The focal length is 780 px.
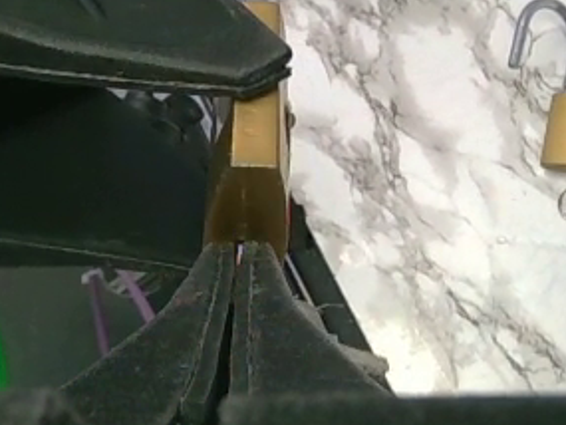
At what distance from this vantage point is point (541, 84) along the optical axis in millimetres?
535

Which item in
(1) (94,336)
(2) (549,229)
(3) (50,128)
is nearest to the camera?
(3) (50,128)

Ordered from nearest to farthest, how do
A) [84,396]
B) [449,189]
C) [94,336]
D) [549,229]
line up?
1. [84,396]
2. [549,229]
3. [449,189]
4. [94,336]

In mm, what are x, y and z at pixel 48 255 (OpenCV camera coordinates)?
(-58, 10, 193)

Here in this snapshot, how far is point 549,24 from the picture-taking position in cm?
54.4

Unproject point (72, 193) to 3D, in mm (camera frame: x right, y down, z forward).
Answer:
(-54, -5, 199)

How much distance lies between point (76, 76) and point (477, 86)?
45.5 centimetres

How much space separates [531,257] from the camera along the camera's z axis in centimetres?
50.7

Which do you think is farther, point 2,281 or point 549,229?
point 2,281

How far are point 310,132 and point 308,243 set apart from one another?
89 mm

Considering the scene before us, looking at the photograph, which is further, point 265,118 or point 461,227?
point 461,227

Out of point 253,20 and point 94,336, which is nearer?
point 253,20

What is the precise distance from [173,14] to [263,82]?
2.3cm

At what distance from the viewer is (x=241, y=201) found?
0.469ft

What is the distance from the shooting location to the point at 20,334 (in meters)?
0.696

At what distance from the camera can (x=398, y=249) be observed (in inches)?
21.77

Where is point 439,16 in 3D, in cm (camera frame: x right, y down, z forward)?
(11.9, -14.9, 58.7)

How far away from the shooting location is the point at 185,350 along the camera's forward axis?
0.093m

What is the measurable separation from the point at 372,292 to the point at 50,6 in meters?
0.432

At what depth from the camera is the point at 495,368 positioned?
0.500 meters

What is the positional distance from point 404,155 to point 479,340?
0.143 meters

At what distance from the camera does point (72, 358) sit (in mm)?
659

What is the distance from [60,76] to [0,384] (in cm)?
60.4
